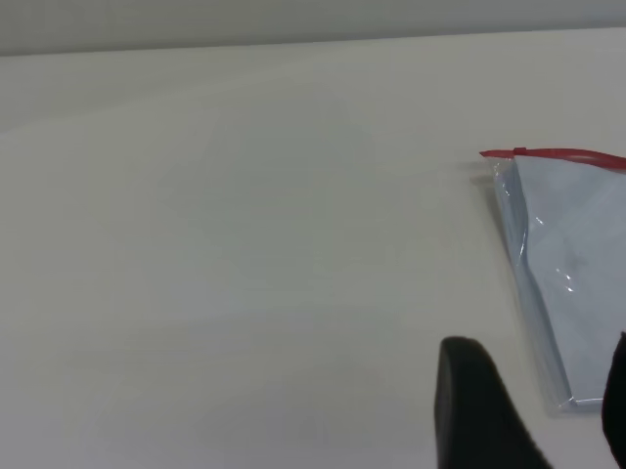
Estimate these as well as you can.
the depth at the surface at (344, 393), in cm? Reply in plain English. 41.1 cm or so.
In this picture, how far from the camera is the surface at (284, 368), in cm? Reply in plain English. Maybe 42.2 cm.
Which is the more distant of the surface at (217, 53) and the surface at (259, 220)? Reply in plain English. Farther: the surface at (217, 53)
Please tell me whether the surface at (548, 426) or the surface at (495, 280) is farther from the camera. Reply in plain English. The surface at (495, 280) sits farther back.
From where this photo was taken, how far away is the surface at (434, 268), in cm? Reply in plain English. 48.1 cm or so.
